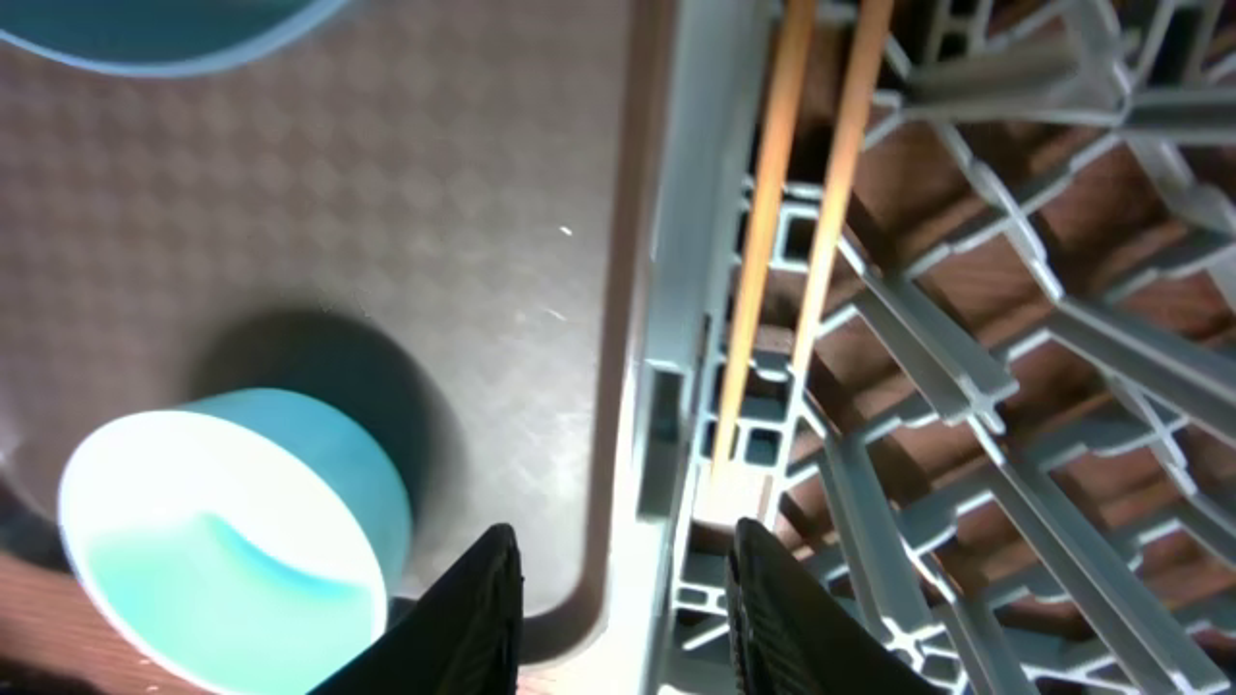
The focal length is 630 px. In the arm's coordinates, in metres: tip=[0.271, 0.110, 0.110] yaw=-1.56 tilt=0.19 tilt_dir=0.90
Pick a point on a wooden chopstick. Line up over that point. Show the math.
Wooden chopstick: at (839, 195)
Spot straight below the gripper: (668, 341)
Error right in the picture ≈ 0.046 m
Error up in the picture ≈ 0.050 m
Picture right, in the arm's axes = (cos(yaw), sin(yaw)) = (cos(-1.56), sin(-1.56)) = (0.011, -1.000)
Picture up, in the arm's axes = (-sin(yaw), cos(yaw)) = (1.000, 0.011)
Move = error right × picture right + error up × picture up = 0.046 × (0.011, -1.000) + 0.050 × (1.000, 0.011) = (0.051, -0.045) m
New position = tip + move = (0.271, 0.110) + (0.051, -0.045) = (0.322, 0.065) m
Length of the move = √(0.051² + (-0.045)²) = 0.068 m
Lined up to begin with (within 0.02 m)? 0.068 ≥ 0.02, so no
